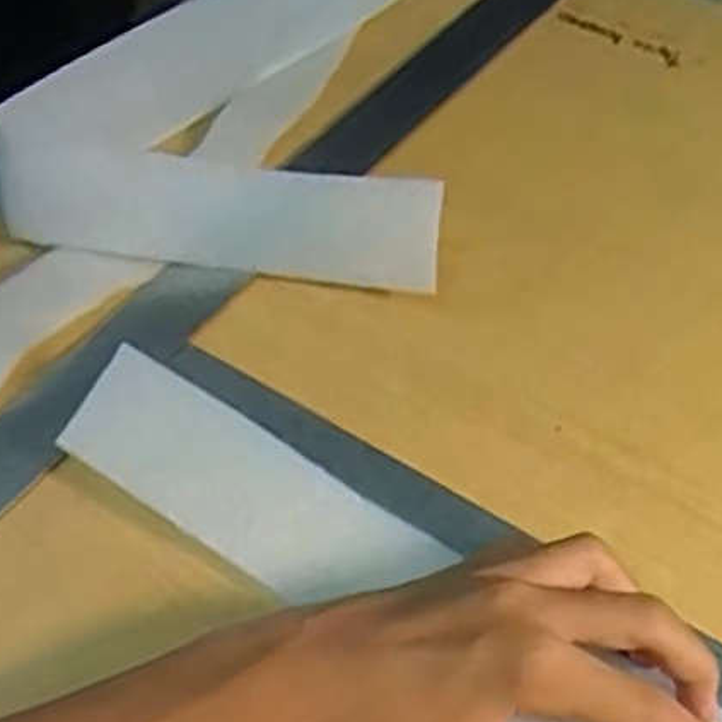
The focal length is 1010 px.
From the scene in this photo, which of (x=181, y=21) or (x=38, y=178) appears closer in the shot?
(x=38, y=178)

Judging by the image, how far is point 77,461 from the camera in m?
0.393

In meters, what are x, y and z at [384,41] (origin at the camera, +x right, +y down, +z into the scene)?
(0.012, -0.178, 0.613)

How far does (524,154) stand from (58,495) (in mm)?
297

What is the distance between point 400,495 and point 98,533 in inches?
4.65

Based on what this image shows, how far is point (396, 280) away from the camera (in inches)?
18.41

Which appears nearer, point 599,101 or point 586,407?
point 586,407

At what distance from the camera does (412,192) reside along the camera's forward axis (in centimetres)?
45.7

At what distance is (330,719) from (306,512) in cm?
10.3

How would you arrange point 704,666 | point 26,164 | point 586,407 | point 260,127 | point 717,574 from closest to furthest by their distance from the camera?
point 704,666 → point 717,574 → point 586,407 → point 26,164 → point 260,127

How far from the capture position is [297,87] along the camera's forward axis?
0.575 meters

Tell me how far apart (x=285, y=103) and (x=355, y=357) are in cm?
18.5

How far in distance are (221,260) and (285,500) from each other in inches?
5.63

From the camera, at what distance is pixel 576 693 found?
29.1 cm

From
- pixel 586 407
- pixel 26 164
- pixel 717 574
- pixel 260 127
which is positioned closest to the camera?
pixel 717 574

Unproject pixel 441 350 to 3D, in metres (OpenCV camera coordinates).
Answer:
(0.034, -0.003, 0.453)

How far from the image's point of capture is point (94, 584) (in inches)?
14.44

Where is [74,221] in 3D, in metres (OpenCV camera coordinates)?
(-0.139, -0.066, 0.495)

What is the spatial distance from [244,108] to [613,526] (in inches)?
12.04

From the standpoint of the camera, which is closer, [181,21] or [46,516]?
[46,516]

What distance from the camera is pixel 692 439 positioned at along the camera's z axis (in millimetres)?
419

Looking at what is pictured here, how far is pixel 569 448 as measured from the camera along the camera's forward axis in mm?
415

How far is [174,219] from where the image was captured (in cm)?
48.6
